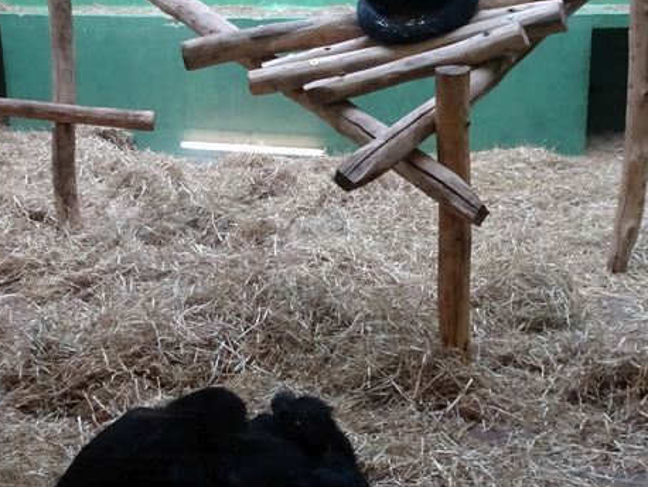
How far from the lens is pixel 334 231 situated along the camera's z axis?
15.7ft

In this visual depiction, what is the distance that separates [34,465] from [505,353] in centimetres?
164

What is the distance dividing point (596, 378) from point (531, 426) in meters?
0.34

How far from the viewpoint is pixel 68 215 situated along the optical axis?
4850 mm

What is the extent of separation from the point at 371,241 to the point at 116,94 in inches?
139

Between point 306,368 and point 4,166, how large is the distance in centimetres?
392

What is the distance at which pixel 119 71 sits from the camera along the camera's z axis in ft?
24.0

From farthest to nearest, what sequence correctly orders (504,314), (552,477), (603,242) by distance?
(603,242)
(504,314)
(552,477)

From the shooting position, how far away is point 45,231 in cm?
480

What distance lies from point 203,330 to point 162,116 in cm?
412

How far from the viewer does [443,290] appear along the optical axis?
317 cm

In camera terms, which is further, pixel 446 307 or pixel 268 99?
pixel 268 99

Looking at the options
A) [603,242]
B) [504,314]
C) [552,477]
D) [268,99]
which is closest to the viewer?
[552,477]

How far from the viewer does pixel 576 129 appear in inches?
275

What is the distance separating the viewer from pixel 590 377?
3107 millimetres

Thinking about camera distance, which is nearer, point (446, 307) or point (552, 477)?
point (552, 477)

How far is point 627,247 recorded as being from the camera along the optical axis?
435cm

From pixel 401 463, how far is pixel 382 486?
0.47ft

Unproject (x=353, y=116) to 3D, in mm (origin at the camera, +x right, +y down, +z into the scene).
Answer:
(90, -391, 2978)

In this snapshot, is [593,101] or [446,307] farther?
[593,101]

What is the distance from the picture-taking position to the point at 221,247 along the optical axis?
457cm

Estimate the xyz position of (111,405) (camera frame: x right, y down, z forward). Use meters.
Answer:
(-0.65, 0.49, 2.91)

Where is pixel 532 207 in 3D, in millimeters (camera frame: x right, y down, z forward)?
(1189, -204, 5472)
